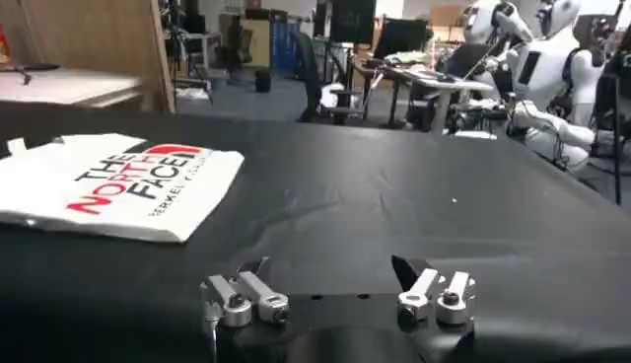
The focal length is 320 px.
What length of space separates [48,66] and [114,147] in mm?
1231

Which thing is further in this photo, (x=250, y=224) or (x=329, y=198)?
(x=329, y=198)

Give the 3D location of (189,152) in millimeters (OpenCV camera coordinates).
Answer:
(-199, -51, 496)

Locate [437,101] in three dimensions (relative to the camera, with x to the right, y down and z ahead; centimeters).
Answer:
(66.9, -47.3, 179.9)

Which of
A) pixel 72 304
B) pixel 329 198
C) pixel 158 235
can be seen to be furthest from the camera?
pixel 329 198

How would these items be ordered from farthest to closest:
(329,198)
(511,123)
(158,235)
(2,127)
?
(511,123) > (2,127) > (329,198) > (158,235)

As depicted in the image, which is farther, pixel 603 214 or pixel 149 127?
pixel 149 127

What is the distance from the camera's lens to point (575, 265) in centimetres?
34.1

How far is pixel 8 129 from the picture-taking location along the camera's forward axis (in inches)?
24.02

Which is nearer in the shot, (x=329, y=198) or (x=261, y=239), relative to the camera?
(x=261, y=239)

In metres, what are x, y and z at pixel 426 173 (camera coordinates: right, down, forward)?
(0.186, -0.021, 0.552)

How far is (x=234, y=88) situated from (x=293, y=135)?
502.5cm

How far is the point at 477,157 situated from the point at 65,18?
5.774ft

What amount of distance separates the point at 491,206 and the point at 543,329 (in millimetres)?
221

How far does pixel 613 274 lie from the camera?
331 millimetres

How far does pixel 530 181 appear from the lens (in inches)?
21.47

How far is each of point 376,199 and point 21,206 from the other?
0.41m

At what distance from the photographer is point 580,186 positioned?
53.3cm

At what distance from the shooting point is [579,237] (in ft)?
1.29

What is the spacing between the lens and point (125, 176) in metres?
0.41

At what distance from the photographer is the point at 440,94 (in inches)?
65.03

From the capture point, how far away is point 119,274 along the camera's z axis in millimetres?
286

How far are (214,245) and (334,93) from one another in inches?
75.32
